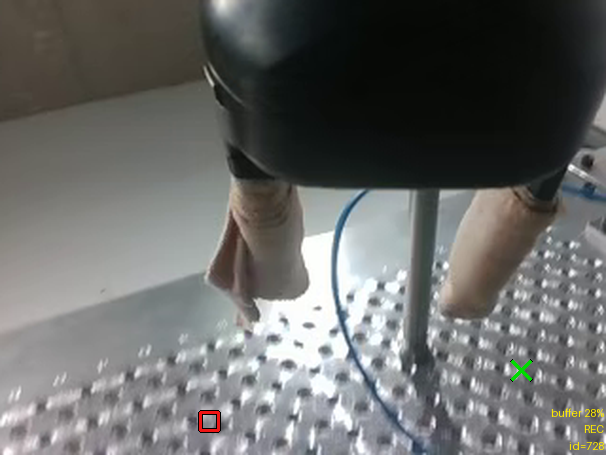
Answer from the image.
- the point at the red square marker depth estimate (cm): 26
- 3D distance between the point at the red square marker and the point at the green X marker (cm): 15
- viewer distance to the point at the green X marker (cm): 27
